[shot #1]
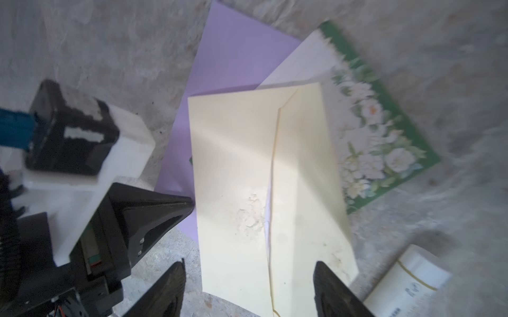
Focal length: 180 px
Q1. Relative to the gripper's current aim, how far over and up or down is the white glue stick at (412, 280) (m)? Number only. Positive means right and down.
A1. [+0.138, +0.052]

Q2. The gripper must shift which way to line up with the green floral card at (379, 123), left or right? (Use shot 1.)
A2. right

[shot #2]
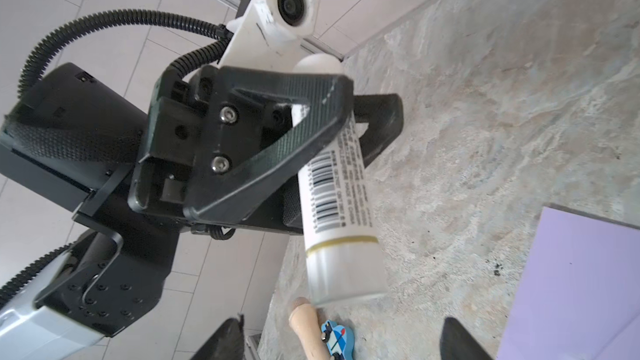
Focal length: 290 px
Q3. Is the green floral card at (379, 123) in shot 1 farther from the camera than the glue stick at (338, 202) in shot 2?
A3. Yes

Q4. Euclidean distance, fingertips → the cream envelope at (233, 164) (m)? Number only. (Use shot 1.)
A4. 0.097

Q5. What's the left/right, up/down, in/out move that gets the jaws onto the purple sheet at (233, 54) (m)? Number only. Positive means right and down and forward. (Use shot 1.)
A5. [-0.009, -0.103, +0.128]

